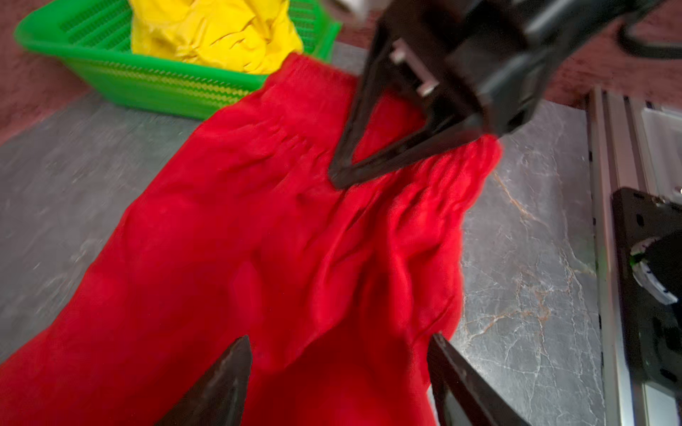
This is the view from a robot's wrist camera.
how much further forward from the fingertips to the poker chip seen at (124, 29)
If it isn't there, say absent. absent
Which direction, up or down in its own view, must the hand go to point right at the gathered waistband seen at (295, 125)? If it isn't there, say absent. Up.
